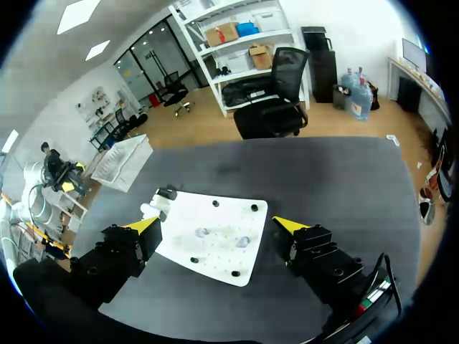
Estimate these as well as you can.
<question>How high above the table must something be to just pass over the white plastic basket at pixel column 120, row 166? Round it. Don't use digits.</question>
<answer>eight centimetres</answer>
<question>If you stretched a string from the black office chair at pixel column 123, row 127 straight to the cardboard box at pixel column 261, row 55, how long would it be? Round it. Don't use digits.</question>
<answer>three hundred thirty-six centimetres</answer>
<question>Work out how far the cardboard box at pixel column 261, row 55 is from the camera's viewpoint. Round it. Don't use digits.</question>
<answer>one hundred twenty-four centimetres</answer>
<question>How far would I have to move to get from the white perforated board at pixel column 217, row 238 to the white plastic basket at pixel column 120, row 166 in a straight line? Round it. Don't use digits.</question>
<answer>forty-two centimetres</answer>
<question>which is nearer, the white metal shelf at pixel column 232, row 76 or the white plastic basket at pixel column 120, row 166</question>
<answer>the white plastic basket</answer>
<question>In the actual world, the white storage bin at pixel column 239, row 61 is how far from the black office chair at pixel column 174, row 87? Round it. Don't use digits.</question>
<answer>one hundred eighty-one centimetres</answer>
